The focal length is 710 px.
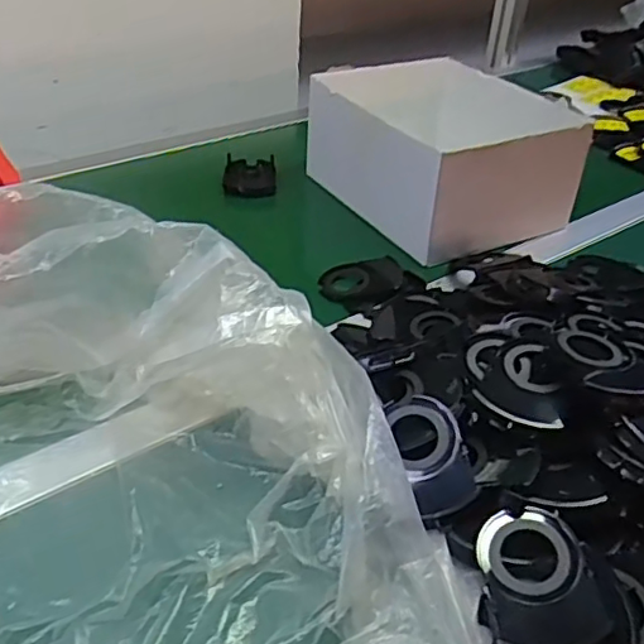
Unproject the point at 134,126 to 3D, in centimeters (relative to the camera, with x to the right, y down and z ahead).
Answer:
(-32.3, -33.6, 121.6)

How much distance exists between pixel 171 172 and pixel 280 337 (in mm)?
428

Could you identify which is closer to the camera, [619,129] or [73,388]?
[73,388]

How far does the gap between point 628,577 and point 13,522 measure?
1.149ft

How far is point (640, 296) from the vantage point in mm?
627

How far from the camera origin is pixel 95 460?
18.21 inches

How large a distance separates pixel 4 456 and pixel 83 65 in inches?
33.65

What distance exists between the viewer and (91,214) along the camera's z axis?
46.4 cm

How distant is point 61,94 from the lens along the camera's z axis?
1124 millimetres

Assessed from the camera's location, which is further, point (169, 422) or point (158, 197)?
point (158, 197)

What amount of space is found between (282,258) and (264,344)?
1.270 feet

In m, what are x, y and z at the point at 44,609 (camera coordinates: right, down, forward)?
(-0.150, 0.155, 0.380)

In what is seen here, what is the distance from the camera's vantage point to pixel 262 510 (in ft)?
1.376

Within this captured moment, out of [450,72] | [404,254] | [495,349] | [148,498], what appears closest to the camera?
[148,498]

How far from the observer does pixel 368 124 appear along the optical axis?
0.692 m

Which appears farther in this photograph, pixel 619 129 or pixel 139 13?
pixel 139 13

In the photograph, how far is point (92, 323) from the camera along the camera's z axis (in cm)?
47.2

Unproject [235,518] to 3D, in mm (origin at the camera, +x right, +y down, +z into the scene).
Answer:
(-52, 118, 425)

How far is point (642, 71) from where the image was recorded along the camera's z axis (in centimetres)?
106.7

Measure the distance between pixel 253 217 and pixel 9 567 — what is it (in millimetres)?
486

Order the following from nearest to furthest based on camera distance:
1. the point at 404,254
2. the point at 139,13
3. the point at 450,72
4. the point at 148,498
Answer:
1. the point at 148,498
2. the point at 404,254
3. the point at 450,72
4. the point at 139,13

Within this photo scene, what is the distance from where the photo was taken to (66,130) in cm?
115.1

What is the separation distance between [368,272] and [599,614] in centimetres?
36.0
